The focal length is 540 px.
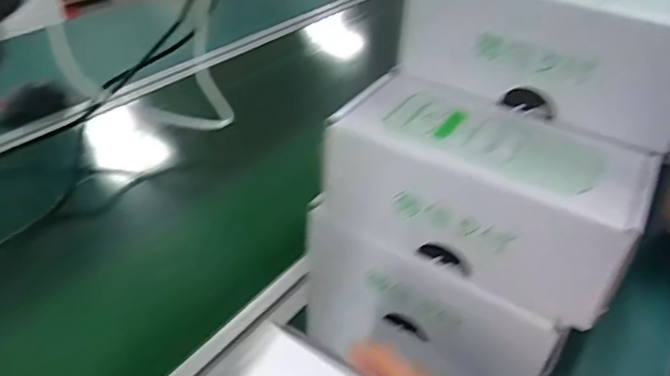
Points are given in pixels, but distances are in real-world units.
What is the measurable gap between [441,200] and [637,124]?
0.417ft

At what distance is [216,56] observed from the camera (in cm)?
79.5

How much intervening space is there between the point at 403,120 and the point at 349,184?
0.179 ft

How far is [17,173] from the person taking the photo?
595 millimetres

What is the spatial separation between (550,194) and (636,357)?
1.054 ft

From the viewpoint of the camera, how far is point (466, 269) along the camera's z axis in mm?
335

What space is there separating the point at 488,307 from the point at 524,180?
0.091 metres

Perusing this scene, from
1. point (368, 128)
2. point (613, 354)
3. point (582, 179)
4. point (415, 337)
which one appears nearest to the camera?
point (582, 179)

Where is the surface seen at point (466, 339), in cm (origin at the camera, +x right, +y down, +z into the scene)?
(8.9, 10.2, 36.3)

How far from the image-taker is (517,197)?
11.36 inches

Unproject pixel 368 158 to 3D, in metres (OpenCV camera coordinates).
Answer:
(0.021, -0.018, 0.335)

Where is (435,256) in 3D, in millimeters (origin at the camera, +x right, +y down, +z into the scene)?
(64, 44, 345)

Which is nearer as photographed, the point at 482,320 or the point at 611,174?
the point at 611,174

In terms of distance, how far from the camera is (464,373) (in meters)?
0.378

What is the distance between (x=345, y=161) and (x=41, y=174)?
425 millimetres

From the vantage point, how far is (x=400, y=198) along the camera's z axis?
33.6cm

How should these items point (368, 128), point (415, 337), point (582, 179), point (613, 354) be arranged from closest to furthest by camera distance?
point (582, 179) → point (368, 128) → point (415, 337) → point (613, 354)

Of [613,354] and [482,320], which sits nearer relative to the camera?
[482,320]

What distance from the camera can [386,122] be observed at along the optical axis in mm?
337

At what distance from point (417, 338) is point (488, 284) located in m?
0.086

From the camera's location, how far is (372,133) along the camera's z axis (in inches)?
12.93

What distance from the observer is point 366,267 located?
383mm
